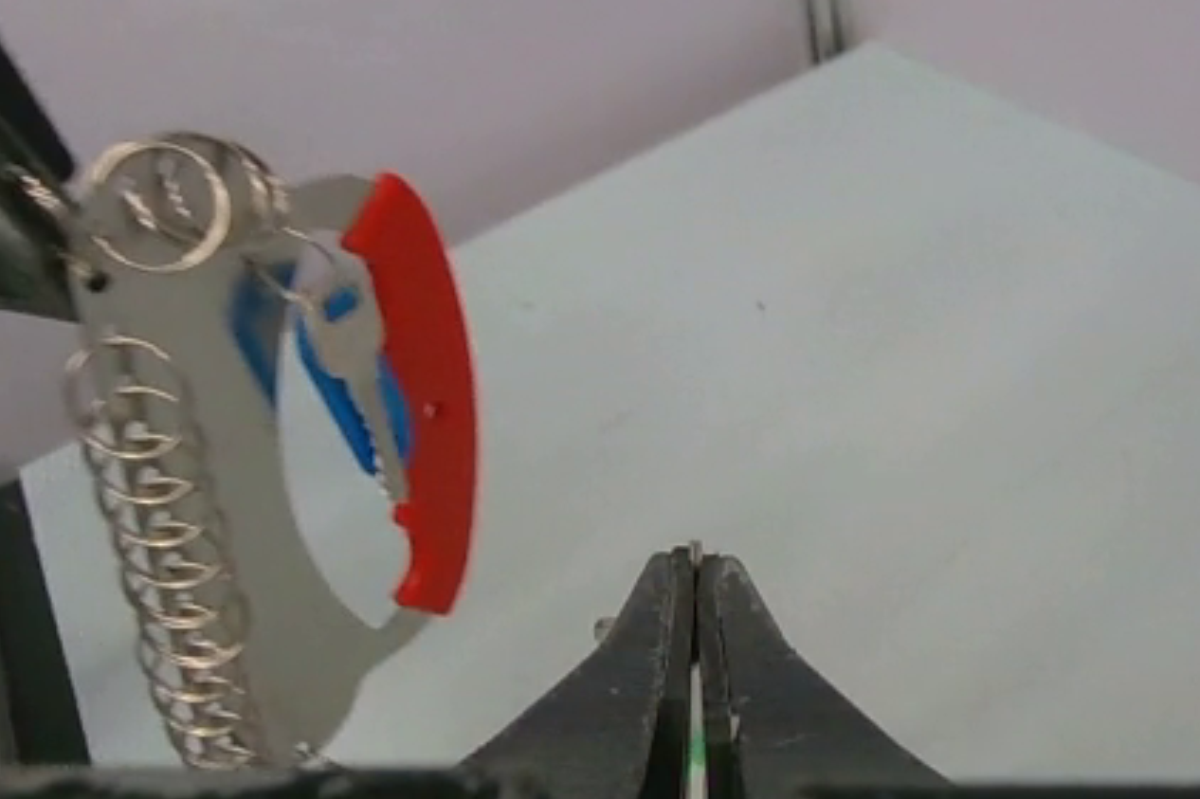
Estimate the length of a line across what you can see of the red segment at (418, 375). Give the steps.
Physical size ≈ 10.4 cm
Edges: (388, 174), (452, 601)
Size in pixels = sqrt((452 - 388)^2 + (601 - 174)^2) = 432 px
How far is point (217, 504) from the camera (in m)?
0.224
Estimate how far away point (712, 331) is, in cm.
68.3
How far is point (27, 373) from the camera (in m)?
0.729
